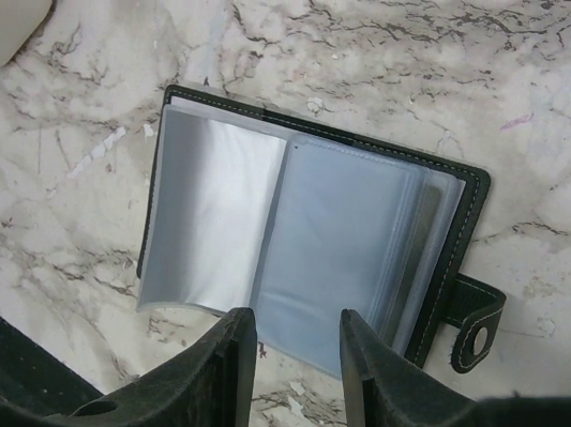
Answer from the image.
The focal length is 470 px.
lateral correction for the black card holder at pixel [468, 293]	6.7 centimeters to the right
